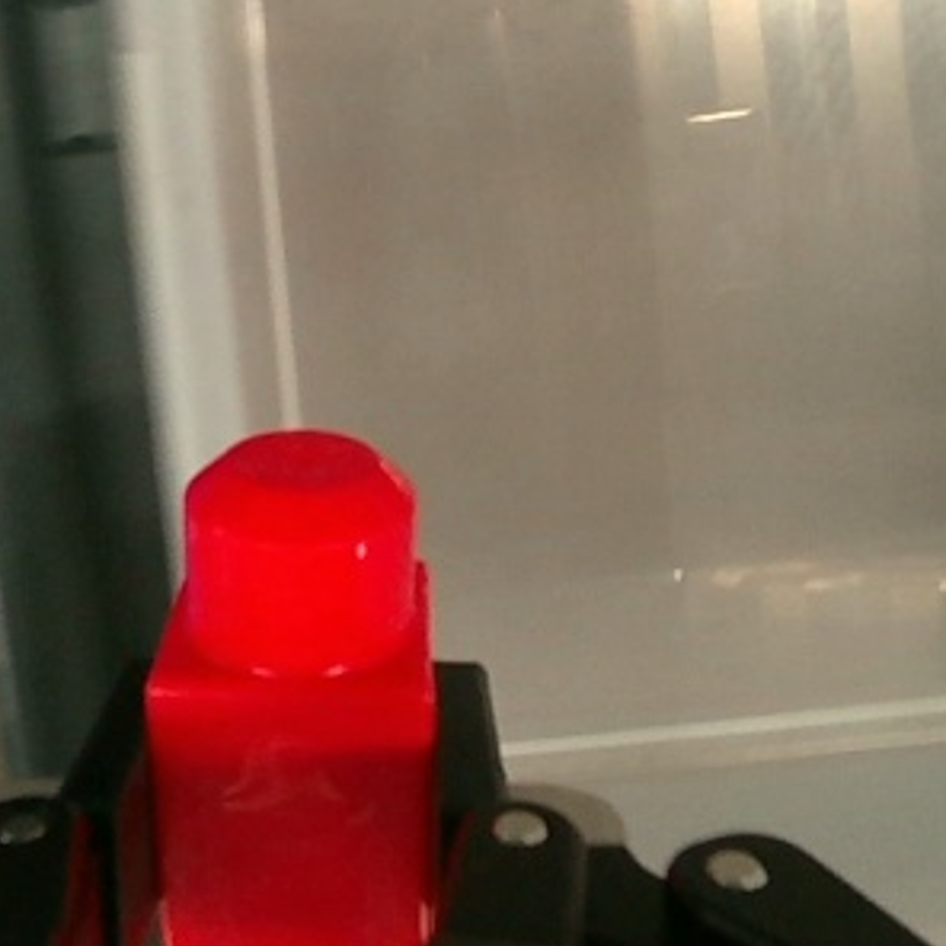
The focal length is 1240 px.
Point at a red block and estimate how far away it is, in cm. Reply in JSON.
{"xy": [292, 701], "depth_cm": 13.2}
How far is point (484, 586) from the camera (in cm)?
38.9
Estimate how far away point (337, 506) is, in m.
0.14
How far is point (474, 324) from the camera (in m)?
0.37
